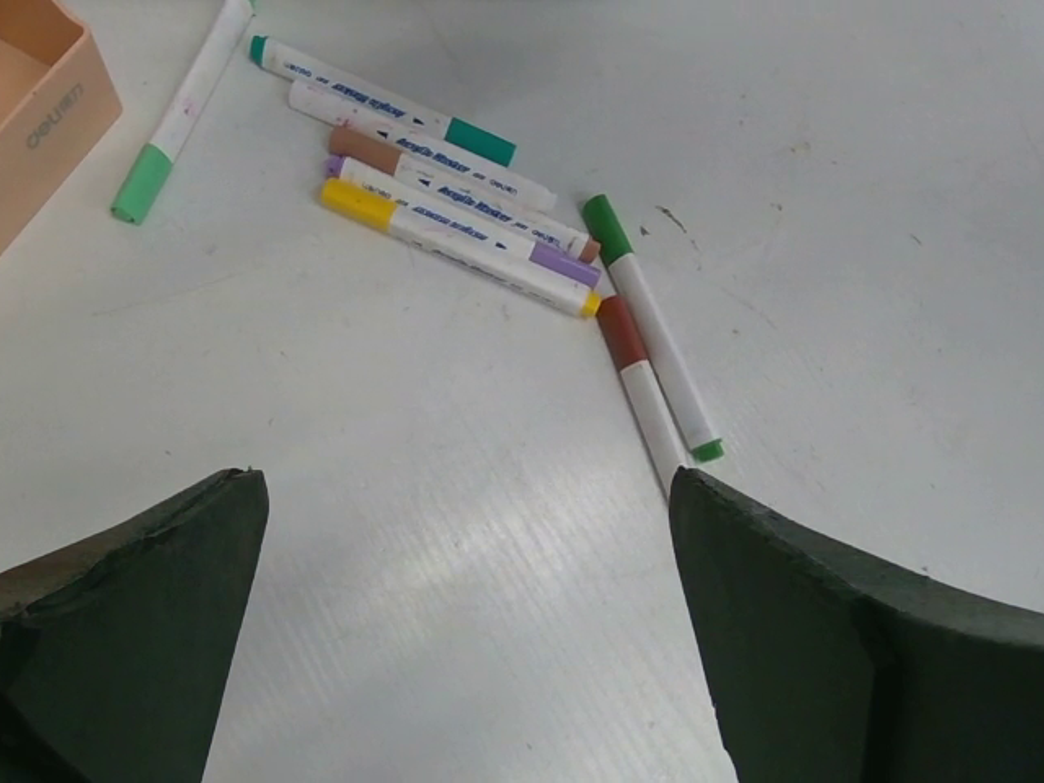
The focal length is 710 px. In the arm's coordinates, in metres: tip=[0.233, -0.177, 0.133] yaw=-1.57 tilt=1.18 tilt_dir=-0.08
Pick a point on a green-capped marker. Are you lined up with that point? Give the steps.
Green-capped marker: at (597, 212)
Where the gripper would land, going straight down: (403, 541)
Error right in the picture ≈ 0.078 m
Error up in the picture ≈ 0.141 m
Picture right, in the arm's axes = (cos(yaw), sin(yaw)) = (cos(-1.57), sin(-1.57)) = (0.001, -1.000)
Picture up, in the arm's axes = (-sin(yaw), cos(yaw)) = (1.000, 0.001)
Move = error right × picture right + error up × picture up = 0.078 × (0.001, -1.000) + 0.141 × (1.000, 0.001) = (0.141, -0.078) m
Target = tip + move = (0.233, -0.177) + (0.141, -0.078) = (0.374, -0.255) m
Length of the move = √(0.141² + (-0.078)²) = 0.161 m
Lined up (within 0.02 m)? 0.161 ≥ 0.02, so no
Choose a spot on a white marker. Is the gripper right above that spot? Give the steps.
White marker: at (315, 101)
Where the gripper would land, going straight down: (403, 541)
Error right in the picture ≈ -0.045 m
Error up in the picture ≈ 0.181 m
Picture right, in the arm's axes = (cos(yaw), sin(yaw)) = (cos(-1.57), sin(-1.57)) = (0.001, -1.000)
Picture up, in the arm's axes = (-sin(yaw), cos(yaw)) = (1.000, 0.001)
Move = error right × picture right + error up × picture up = -0.045 × (0.001, -1.000) + 0.181 × (1.000, 0.001) = (0.181, 0.045) m
Target = tip + move = (0.233, -0.177) + (0.181, 0.045) = (0.414, -0.132) m
Length of the move = √(0.181² + 0.045²) = 0.187 m
Lined up (within 0.02 m)? 0.187 ≥ 0.02, so no
